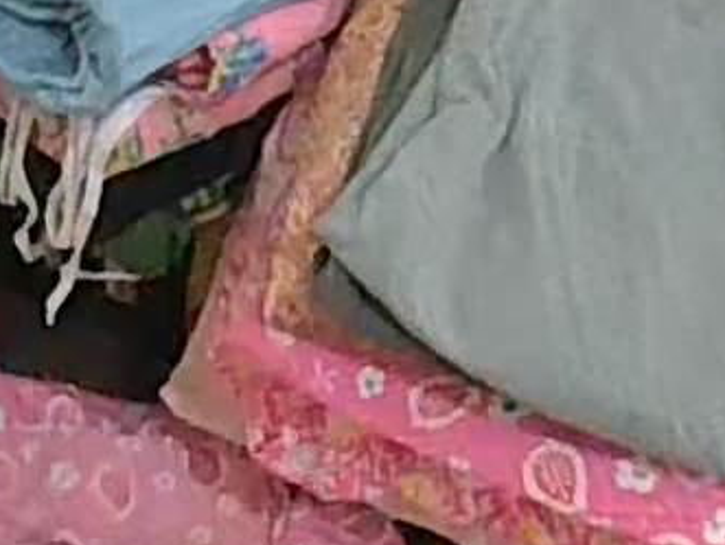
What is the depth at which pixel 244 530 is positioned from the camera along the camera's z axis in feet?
2.675

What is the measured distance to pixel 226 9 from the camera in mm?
595

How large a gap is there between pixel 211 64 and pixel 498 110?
12.3cm

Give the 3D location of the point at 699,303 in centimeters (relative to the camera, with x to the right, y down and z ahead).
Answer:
(13.1, 1.2, 57.8)

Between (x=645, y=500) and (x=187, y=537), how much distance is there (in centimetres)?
31.8

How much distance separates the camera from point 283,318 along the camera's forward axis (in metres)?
0.601

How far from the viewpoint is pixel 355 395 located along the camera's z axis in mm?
614

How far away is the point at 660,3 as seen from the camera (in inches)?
26.36

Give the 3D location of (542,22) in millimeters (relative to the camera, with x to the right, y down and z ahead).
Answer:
(79, -110, 646)

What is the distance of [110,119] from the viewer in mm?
629

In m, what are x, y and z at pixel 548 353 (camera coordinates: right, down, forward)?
(0.072, 0.031, 0.572)

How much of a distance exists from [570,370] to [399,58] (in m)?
0.162

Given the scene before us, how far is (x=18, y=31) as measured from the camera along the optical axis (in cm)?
59.3

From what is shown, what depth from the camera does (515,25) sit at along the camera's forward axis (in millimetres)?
640

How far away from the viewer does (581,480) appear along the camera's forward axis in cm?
58.7

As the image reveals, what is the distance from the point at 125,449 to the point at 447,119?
0.332m

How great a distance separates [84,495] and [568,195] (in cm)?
36.3
